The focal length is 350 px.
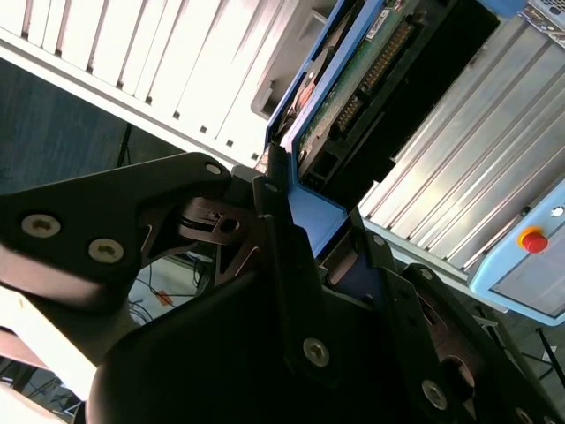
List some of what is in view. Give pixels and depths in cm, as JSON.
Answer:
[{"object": "disk", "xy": [353, 98], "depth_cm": 12.1}]

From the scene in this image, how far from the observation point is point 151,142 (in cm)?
132.9

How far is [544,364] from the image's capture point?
5.711 feet

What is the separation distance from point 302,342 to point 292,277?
0.017 m

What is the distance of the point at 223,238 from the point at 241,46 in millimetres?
379

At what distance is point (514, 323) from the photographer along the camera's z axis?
68.48 inches

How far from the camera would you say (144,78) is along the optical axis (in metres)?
0.445

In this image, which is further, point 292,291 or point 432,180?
point 432,180

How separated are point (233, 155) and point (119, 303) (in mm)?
438

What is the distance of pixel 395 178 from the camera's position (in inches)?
19.94

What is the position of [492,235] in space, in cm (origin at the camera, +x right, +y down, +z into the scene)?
(33.6, 4.1, 55.2)

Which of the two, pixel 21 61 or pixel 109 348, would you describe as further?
pixel 21 61

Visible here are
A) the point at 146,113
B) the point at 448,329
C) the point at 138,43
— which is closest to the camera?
the point at 448,329

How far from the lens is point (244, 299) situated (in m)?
0.077

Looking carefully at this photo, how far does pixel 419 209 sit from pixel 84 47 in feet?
1.666

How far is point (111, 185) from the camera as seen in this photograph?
8.4cm

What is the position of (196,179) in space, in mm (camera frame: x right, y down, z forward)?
(-24, -9, 100)

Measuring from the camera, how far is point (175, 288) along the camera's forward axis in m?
1.508
